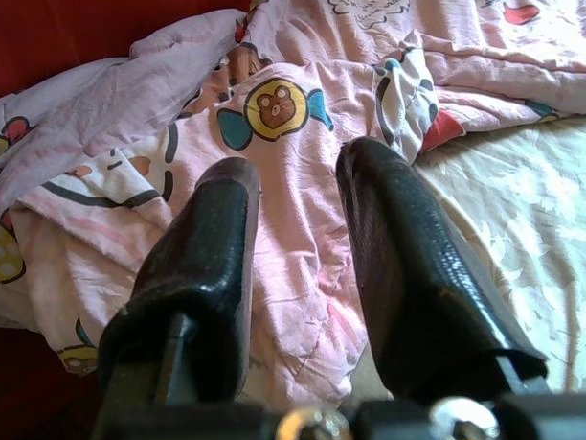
Estimate the true distance between the spot at pixel (285, 368) and the spot at pixel (309, 218). (Unit: cm) Round it. Number only.
14
Quick one: the spot at pixel (142, 309) nearer the lens than the spot at pixel (174, 95)? (yes/no)
yes
Along the viewing direction, how far away is the spot at pixel (309, 218) in cm? Round it. Number only.
38
Depth estimate for the spot at pixel (290, 29), please. (Unit: cm) Round it. Number only.
62
Where along the depth axis is the spot at pixel (257, 435), counting from the camera in cm? Round it. Number only.
5
the spot at pixel (381, 69) or the spot at pixel (285, 368) nearer to camera
spot at pixel (285, 368)
Tell me how far it is between the spot at pixel (174, 95) and the spot at pixel (257, 435). (Unit: cm) Round it. Number only.
51
